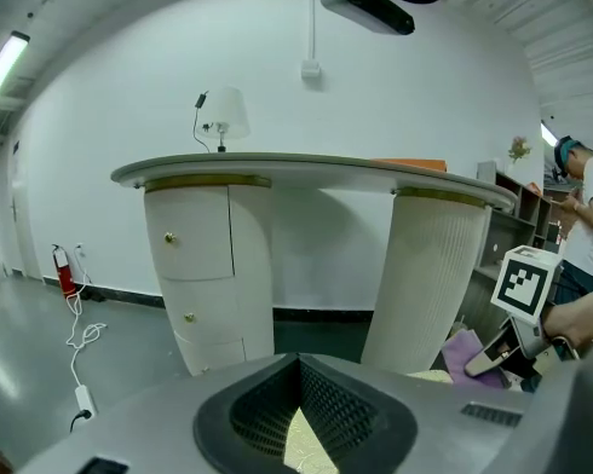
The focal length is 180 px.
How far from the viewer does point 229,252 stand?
439 mm

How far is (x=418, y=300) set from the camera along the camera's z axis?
0.442 m

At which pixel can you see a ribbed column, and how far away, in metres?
(427,277), 0.423 metres

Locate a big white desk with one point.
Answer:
[312, 173]

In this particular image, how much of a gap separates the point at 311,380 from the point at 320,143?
0.917 metres

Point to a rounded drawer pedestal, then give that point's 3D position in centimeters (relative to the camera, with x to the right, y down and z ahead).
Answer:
[194,275], at (-25.2, 8.8, 41.0)

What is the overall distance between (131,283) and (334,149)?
58.78 inches

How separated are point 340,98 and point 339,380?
1.047 m

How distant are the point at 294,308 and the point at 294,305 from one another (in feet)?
0.070

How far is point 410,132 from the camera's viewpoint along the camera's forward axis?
80.5 centimetres

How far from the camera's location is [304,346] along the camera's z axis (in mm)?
797

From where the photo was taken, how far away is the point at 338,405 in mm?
57

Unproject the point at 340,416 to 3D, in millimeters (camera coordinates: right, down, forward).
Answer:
(19, 75, 54)

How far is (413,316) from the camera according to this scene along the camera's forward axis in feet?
1.486

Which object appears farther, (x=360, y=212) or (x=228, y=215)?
(x=360, y=212)

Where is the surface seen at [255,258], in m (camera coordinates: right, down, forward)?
(-0.114, 0.058, 0.507)

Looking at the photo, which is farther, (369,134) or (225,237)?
(369,134)

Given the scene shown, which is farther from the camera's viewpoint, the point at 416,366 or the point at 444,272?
the point at 416,366

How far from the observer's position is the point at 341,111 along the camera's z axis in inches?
31.43

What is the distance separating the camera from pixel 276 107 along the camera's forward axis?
797 millimetres
